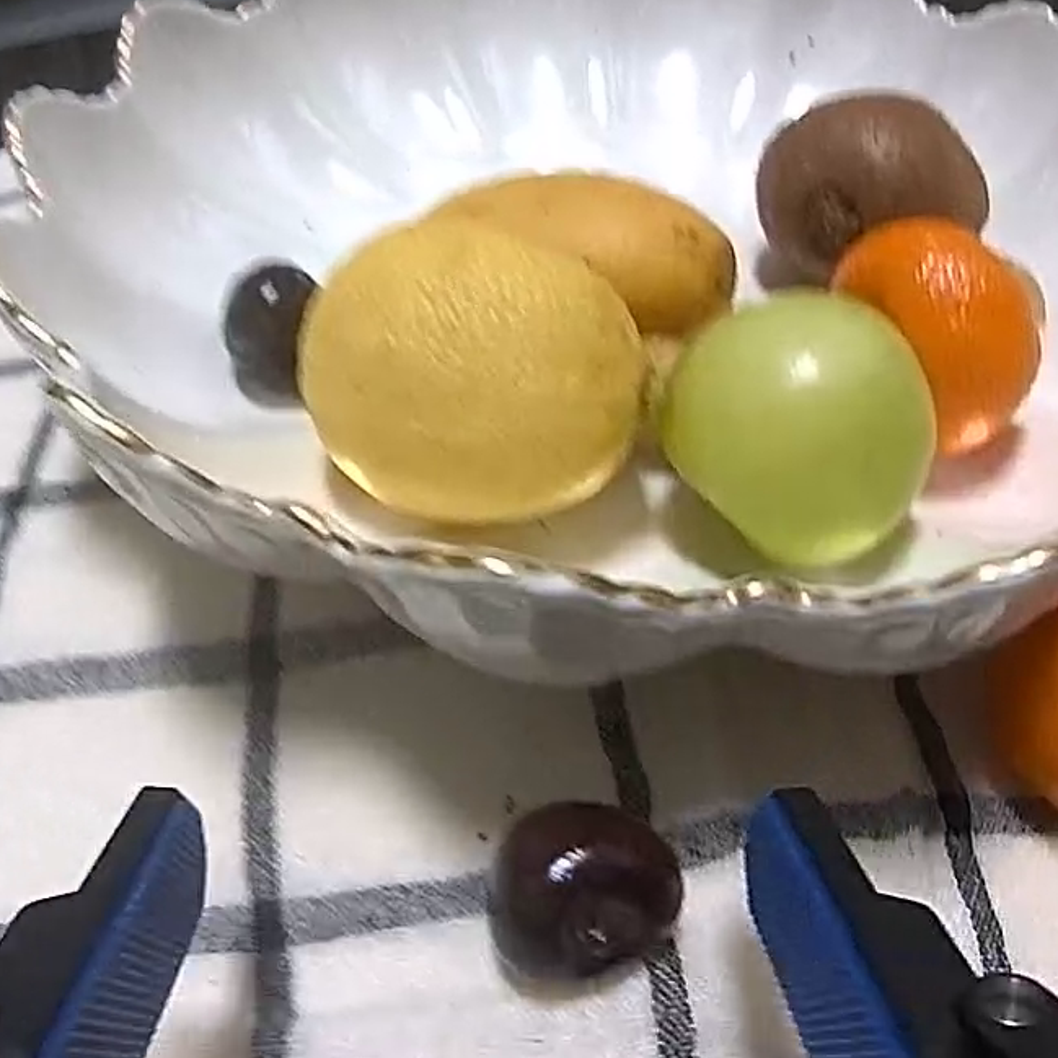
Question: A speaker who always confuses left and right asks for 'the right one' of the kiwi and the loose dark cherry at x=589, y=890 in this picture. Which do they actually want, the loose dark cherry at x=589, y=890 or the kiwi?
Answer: the loose dark cherry

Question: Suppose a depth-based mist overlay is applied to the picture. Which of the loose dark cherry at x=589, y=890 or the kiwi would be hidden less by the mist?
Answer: the loose dark cherry

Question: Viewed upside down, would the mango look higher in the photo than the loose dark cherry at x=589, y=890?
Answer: no

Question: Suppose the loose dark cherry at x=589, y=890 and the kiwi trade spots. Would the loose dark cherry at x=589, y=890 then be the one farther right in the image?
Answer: yes

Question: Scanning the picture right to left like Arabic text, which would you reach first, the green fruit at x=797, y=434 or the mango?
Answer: the green fruit

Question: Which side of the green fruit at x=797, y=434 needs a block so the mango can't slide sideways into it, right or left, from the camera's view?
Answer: left

